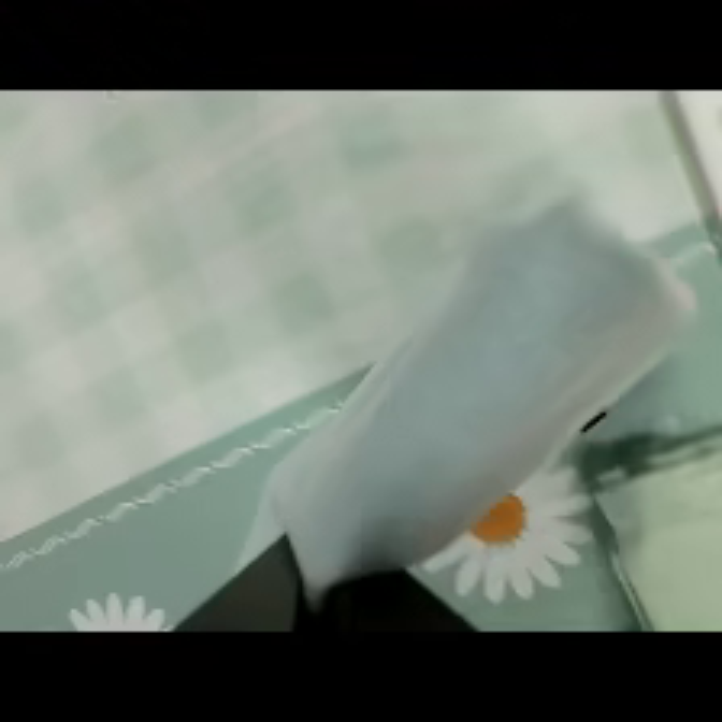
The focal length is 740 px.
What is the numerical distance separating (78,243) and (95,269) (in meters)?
0.023

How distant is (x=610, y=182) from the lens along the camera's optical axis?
0.468 m

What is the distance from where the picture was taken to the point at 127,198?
552mm

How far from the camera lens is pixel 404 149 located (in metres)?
0.497

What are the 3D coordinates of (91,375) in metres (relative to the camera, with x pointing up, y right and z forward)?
(0.020, -0.174, 0.580)

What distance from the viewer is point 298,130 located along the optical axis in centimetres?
51.3

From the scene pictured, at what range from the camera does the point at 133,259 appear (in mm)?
557

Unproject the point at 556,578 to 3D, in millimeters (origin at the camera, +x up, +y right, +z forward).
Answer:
(-124, 169, 514)

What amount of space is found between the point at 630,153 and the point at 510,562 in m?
0.282

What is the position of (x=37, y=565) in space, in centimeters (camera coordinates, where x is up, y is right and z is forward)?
(-13.7, -23.0, 61.6)

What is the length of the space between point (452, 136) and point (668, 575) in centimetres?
32.5

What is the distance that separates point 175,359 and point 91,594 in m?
0.211

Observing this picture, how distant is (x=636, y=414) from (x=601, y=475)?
0.154 ft

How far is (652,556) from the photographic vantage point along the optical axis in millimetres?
495

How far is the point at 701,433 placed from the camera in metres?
0.477

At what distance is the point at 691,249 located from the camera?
46.4 cm

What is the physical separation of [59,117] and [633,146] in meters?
0.406

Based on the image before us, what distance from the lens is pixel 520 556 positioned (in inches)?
20.43
